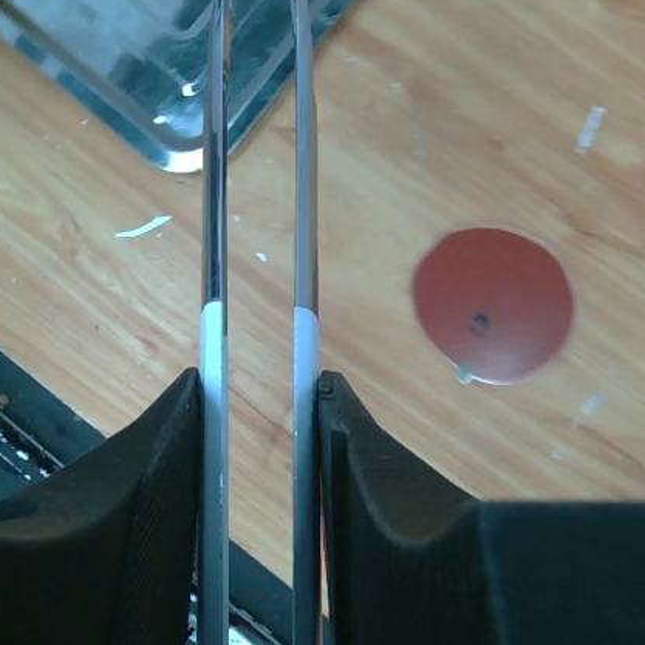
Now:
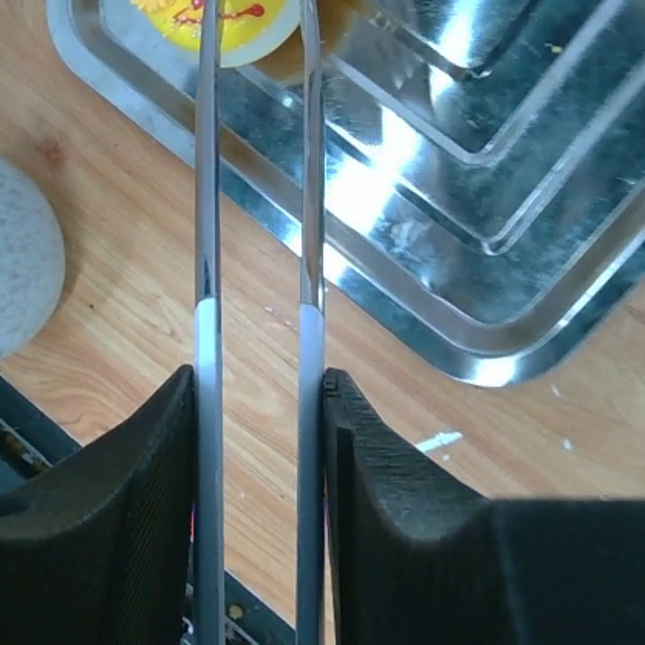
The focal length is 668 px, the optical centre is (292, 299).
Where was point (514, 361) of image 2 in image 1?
[199, 155]
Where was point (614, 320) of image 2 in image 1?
[258, 128]
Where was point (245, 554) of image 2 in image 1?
[11, 330]
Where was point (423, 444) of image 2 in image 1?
[144, 227]
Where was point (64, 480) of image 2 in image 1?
on the gripper
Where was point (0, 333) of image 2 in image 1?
out of view
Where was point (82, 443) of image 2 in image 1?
out of view
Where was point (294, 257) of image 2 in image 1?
[65, 100]
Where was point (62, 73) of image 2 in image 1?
out of view
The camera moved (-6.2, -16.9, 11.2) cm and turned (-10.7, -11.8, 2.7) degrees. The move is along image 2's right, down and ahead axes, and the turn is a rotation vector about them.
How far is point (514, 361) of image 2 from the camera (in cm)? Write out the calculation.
Same point in image 1: (199, 155)
Lens distortion: small
With the camera's turn undone = (199, 155) rotated by (10.7, 11.8, -2.7) degrees = (326, 20)
Parallax in y = 20 - 361 = -341 px
Pixels from centre = 20 - 299 = -279 px
Depth = (focal length × move down - pixels from centre × move ahead) / parallax = (668 × (-16.9) - (-279) × 11.2) / (-341) = (-11289.2 - (-3124.8)) / (-341) = -8164.4 / (-341) = 23.9 cm
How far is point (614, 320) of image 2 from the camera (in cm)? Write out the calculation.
Same point in image 1: (258, 128)
Lens distortion: small
With the camera's turn undone = (258, 128) rotated by (10.7, 11.8, -2.7) degrees = (387, -18)
Parallax in y = -18 - 320 = -338 px
Pixels from centre = -18 - 299 = -317 px
Depth = (focal length × move down - pixels from centre × move ahead) / parallax = (668 × (-16.9) - (-317) × 11.2) / (-338) = (-11289.2 - (-3550.4)) / (-338) = -7738.8 / (-338) = 22.9 cm
